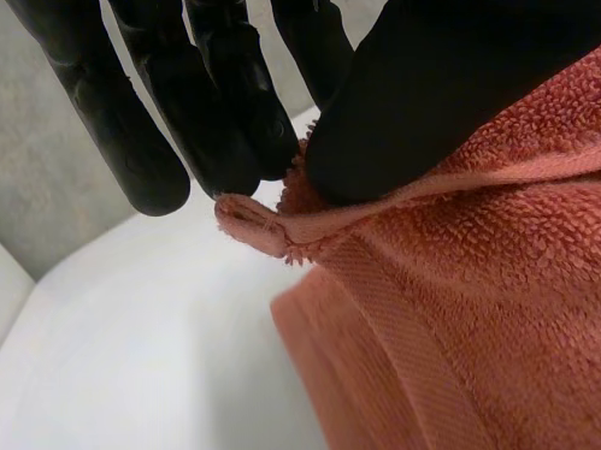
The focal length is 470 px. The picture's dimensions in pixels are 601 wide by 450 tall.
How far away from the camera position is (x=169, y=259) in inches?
14.62

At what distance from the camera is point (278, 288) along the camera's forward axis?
25.4 cm

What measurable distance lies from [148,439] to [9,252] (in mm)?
432

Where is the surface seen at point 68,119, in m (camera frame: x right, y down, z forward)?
(-0.256, -0.116, 0.506)

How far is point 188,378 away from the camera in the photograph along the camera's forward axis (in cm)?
22.9

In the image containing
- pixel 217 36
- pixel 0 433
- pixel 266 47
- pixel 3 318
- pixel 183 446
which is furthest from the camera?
pixel 266 47

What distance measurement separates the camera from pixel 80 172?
52.8 centimetres

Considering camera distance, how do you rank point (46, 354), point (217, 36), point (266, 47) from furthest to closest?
1. point (266, 47)
2. point (46, 354)
3. point (217, 36)

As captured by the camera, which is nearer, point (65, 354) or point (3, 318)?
point (65, 354)

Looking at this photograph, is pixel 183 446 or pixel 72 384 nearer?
pixel 183 446

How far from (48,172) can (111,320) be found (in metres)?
0.272

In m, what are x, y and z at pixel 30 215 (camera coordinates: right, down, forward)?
(-0.310, -0.010, 0.529)

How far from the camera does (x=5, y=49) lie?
1.532 feet

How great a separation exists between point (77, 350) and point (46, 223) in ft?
0.903

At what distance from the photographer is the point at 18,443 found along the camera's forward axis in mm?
258

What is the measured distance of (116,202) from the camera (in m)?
0.549

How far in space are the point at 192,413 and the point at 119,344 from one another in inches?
4.29

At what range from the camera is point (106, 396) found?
251mm

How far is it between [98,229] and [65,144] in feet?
0.343

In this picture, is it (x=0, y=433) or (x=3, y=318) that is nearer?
(x=0, y=433)

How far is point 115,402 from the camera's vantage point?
0.797ft

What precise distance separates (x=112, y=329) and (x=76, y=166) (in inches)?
11.03

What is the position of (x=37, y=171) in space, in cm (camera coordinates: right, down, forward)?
(-29.4, -6.0, 51.5)
